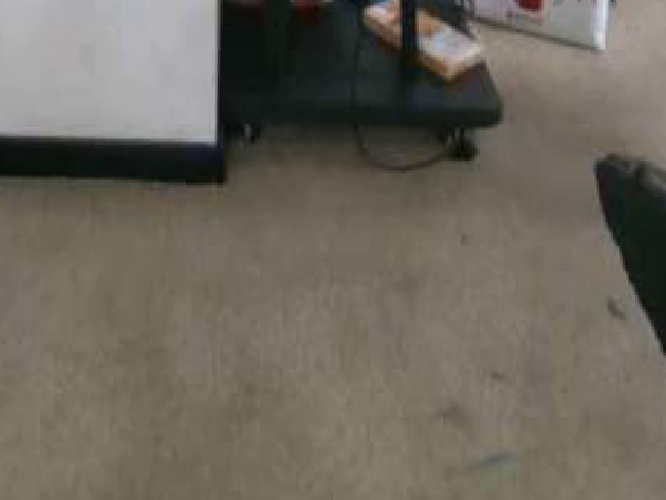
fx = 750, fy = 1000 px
1. Estimate how far from the lens the surface at x=510, y=71 is.
51.6 inches
2. What's the 3D distance the surface at x=526, y=464 to the surface at x=620, y=32?
35.1 inches
3. Say how far the surface at x=287, y=450 is from the surface at x=286, y=251.
9.4 inches
4. Compute the depth of the surface at x=286, y=251 in camera coordinates.
36.9 inches
5. Report the depth value at the surface at x=526, y=464.
30.7 inches
6. How far is the surface at x=555, y=499 from where the picture was taken?
29.9 inches
7. how much deeper in the frame is the surface at x=433, y=16 than the surface at x=287, y=450
18.8 inches
